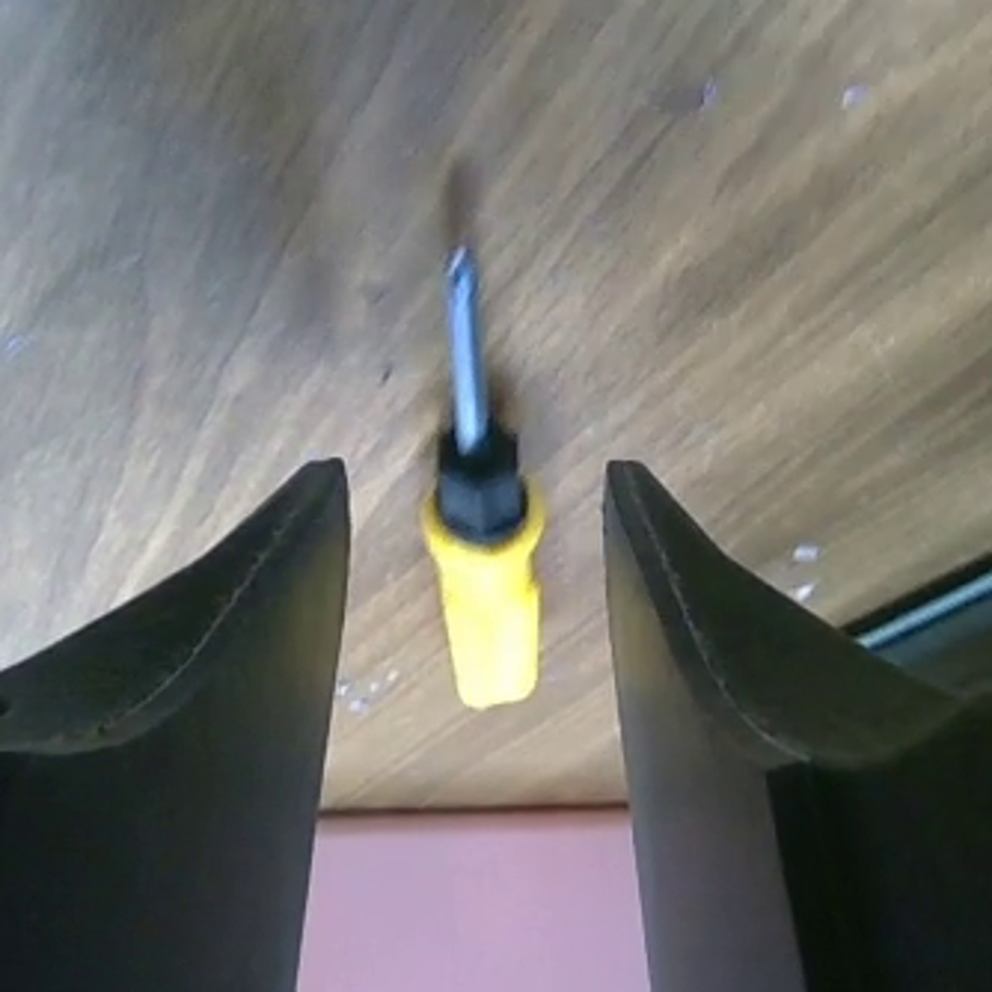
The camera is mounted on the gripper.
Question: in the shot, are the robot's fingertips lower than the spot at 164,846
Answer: no

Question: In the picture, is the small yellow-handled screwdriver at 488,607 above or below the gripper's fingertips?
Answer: below

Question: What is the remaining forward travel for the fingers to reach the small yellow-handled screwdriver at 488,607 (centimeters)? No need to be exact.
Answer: 1 centimeter

